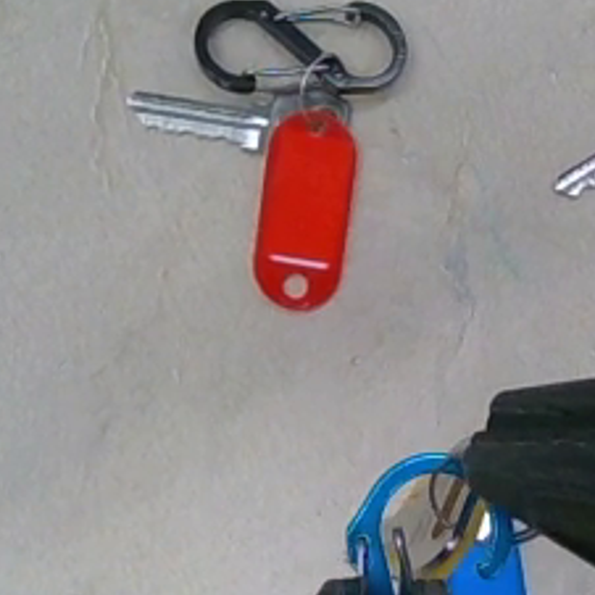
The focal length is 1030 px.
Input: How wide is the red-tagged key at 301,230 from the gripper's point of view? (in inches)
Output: approx. 0.9 in
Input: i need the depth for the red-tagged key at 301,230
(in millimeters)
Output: approx. 253 mm
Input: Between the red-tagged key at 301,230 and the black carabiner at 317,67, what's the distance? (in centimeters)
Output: approx. 3.9 cm
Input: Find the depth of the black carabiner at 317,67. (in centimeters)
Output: approx. 24.8 cm
